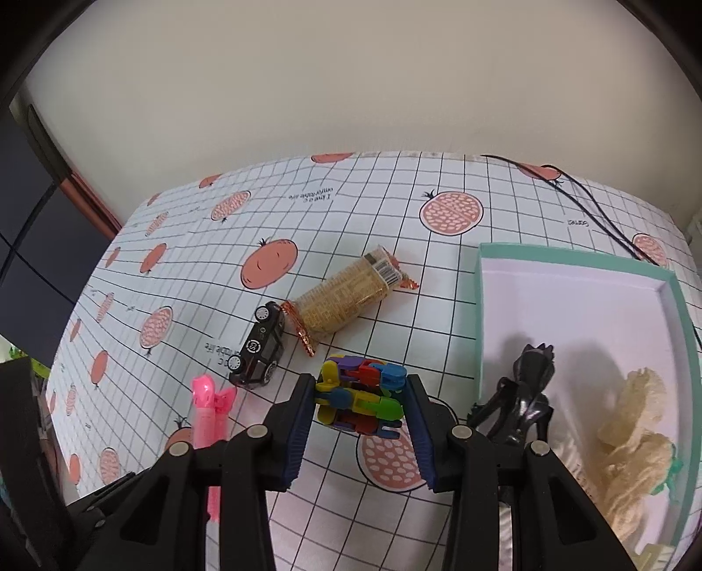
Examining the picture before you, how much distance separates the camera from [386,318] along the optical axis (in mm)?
208

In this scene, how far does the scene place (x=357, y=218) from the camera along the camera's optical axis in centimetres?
27.2

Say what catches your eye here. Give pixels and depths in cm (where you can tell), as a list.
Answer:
- tablecloth [439, 316]: 19.7 cm
- multicoloured block toy [360, 398]: 11.4 cm
- pale netted sponge [632, 444]
- pink hair roller [211, 415]: 15.7 cm
- teal-rimmed box [571, 257]: 16.3 cm
- black toy car [259, 349]: 18.6 cm

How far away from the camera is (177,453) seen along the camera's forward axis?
6.1cm

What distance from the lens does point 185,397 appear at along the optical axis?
8.53 inches

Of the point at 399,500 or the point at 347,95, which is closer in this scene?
the point at 399,500

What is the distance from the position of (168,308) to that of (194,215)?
0.666ft

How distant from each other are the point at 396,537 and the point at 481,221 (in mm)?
273

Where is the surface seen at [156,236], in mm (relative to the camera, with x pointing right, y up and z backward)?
(-397, 147, -416)

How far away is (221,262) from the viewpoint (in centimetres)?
29.9

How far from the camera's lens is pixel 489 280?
0.196m

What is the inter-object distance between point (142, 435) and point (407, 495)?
280 mm

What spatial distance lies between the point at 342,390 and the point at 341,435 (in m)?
0.076

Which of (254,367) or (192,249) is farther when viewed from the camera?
(192,249)

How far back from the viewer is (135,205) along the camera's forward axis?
2.481ft

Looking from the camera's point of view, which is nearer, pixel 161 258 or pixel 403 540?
pixel 403 540

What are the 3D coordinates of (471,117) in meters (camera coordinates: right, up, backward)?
(0.159, 0.264, -0.276)

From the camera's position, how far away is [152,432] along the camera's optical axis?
205mm
